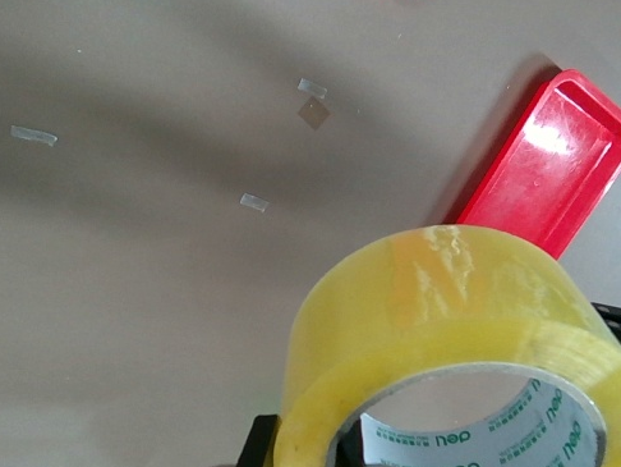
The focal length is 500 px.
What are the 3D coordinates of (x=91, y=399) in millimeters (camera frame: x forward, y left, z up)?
(579, 254, -194)

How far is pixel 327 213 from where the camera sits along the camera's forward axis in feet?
1.934

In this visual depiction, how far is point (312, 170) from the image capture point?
1.808 ft

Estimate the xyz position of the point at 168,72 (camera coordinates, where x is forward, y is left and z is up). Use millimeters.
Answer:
(436, 121, 137)

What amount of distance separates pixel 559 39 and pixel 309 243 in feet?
1.315

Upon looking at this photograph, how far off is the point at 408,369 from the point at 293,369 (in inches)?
1.38

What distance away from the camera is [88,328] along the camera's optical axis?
0.529m

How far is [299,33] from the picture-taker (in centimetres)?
46.8

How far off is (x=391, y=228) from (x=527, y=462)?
49.7 centimetres

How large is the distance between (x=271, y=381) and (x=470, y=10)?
1.750 feet

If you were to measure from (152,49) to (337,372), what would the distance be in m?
0.381

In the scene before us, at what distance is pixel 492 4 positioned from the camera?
1.775 feet

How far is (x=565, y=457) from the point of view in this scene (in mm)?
148

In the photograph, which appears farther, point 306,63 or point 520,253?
point 306,63

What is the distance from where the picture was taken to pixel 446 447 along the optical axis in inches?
7.13

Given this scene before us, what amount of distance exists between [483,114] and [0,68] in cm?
50.5

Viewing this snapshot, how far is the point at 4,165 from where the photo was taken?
41.8 cm

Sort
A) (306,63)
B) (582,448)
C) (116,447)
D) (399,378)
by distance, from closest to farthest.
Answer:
1. (399,378)
2. (582,448)
3. (306,63)
4. (116,447)

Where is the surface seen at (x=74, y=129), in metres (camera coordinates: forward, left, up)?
(0.427, 0.196, 0.086)

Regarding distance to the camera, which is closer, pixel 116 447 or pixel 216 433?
pixel 116 447

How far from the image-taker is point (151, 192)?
48.4cm

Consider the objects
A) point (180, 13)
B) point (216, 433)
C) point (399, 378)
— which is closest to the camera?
point (399, 378)

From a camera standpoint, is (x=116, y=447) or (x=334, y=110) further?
(x=116, y=447)
